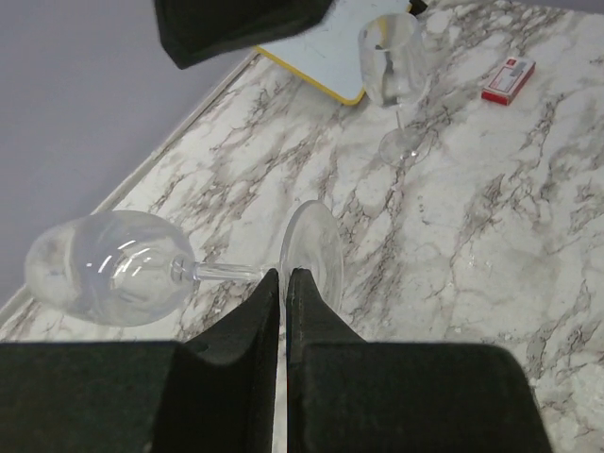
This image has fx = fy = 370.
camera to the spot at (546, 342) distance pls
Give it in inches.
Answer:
Depth: 13.9 in.
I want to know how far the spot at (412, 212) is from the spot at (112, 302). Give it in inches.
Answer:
That's roughly 14.0 in.
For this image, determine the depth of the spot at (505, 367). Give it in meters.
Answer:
About 0.033 m from the camera.
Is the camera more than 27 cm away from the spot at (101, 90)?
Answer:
Yes.
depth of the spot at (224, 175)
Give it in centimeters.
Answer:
Somewhere near 58.9 cm.
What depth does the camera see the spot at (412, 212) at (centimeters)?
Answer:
45.7 cm from the camera.
